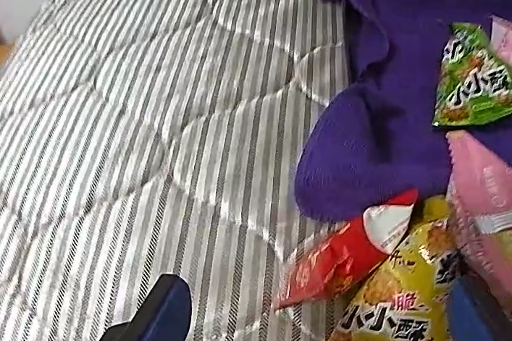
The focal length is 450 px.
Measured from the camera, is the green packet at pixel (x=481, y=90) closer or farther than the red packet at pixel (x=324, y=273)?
farther

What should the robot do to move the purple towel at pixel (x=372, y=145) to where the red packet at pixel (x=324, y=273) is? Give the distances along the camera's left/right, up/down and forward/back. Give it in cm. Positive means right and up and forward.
[-2.5, -5.3, -5.2]

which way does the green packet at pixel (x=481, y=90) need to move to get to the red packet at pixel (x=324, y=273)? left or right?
left

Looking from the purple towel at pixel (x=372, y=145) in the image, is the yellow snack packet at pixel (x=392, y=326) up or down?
down

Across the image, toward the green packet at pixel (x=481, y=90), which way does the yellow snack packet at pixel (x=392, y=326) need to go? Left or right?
right

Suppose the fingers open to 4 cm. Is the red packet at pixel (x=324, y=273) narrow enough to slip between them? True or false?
true

